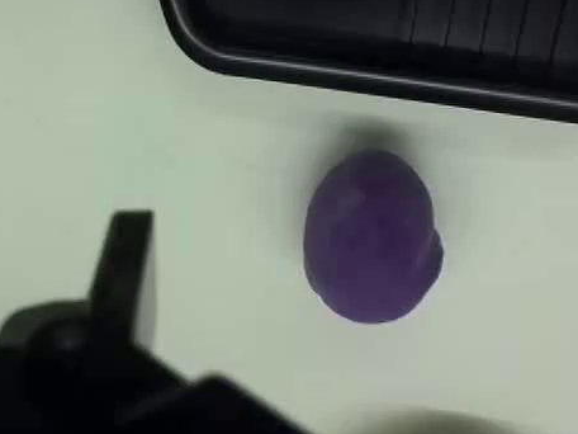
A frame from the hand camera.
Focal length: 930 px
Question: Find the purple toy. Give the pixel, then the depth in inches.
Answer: [373, 237], 18 inches

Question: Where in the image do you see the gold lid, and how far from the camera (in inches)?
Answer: no gold lid in this image

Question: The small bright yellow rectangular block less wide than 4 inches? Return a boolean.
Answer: no small bright yellow rectangular block visible

